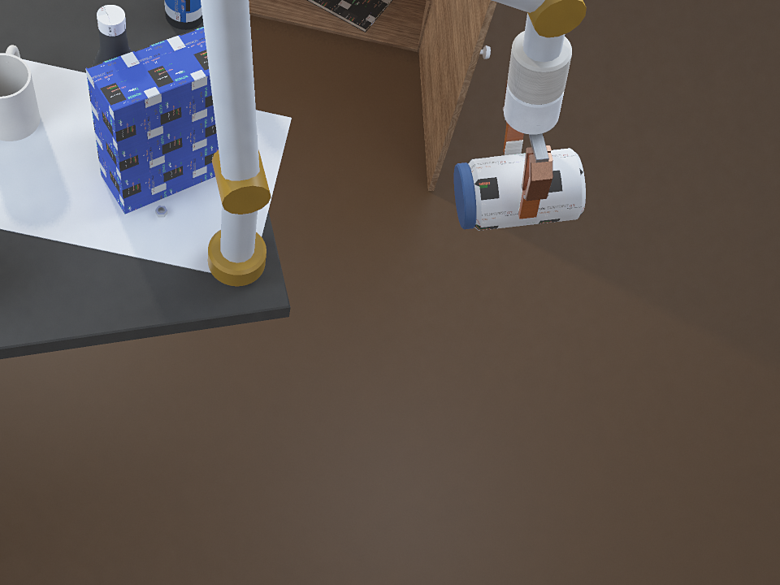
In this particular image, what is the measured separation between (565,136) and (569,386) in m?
0.709

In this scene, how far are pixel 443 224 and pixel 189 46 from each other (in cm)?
136.9

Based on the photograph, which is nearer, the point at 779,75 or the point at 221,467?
the point at 221,467

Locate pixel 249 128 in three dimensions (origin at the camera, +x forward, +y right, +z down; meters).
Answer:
(1.025, -0.138, -0.161)

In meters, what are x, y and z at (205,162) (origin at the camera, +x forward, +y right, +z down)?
(1.298, -0.228, -0.161)

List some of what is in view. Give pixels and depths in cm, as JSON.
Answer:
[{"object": "box", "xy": [154, 119], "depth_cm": 116.9}, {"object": "jar", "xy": [502, 191], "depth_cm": 126.0}]

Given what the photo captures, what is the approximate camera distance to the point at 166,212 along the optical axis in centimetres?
129.5

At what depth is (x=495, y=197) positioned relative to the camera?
1.260 metres

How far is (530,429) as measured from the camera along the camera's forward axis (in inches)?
89.22

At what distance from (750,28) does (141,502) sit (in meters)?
2.130

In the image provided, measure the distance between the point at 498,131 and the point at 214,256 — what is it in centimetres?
154.5

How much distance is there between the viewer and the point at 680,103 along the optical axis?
9.203 feet

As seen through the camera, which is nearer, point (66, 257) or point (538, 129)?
point (538, 129)

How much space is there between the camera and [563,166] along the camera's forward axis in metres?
1.269

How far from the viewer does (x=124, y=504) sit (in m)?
2.051

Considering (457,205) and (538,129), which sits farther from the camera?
(457,205)

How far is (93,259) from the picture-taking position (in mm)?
1253

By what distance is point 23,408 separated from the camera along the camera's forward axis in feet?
6.933
